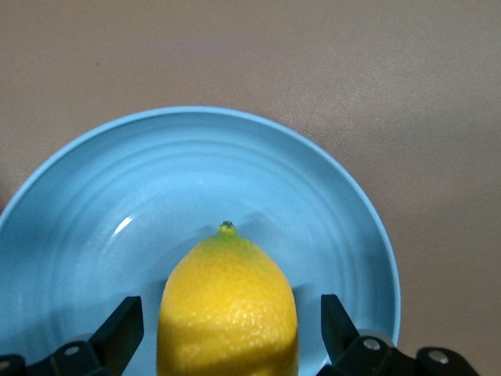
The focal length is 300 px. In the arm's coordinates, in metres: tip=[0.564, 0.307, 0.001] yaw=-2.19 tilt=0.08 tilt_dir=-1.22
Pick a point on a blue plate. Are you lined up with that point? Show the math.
Blue plate: pixel (96, 230)
Spot straight below the gripper: (232, 299)
Error right in the picture ≈ -0.066 m
Error up in the picture ≈ 0.041 m
Picture right, in the arm's axes = (cos(yaw), sin(yaw)) = (cos(-2.19), sin(-2.19)) = (-0.580, -0.814)
Picture up, in the arm's axes = (-sin(yaw), cos(yaw)) = (0.814, -0.580)
Move = error right × picture right + error up × picture up = -0.066 × (-0.580, -0.814) + 0.041 × (0.814, -0.580) = (0.072, 0.030) m
New position = tip + move = (0.564, 0.307) + (0.072, 0.030) = (0.636, 0.337) m
Distance to move = √(0.072² + 0.030²) = 0.078 m
Lined up (within 0.02 m)? 0.078 ≥ 0.02, so no
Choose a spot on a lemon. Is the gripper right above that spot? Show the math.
Lemon: pixel (228, 319)
Spot straight below the gripper: (232, 299)
Error right in the picture ≈ -0.001 m
Error up in the picture ≈ 0.017 m (measured in the arm's xy plane; from this camera angle, the point appears below the landing spot)
Picture right, in the arm's axes = (cos(yaw), sin(yaw)) = (cos(-2.19), sin(-2.19)) = (-0.580, -0.814)
Picture up, in the arm's axes = (-sin(yaw), cos(yaw)) = (0.814, -0.580)
Move = error right × picture right + error up × picture up = -0.001 × (-0.580, -0.814) + 0.017 × (0.814, -0.580) = (0.014, -0.009) m
New position = tip + move = (0.564, 0.307) + (0.014, -0.009) = (0.578, 0.298) m
Distance to move = √(0.014² + (-0.009)²) = 0.017 m
Lined up (within 0.02 m)? 0.017 < 0.02, so yes
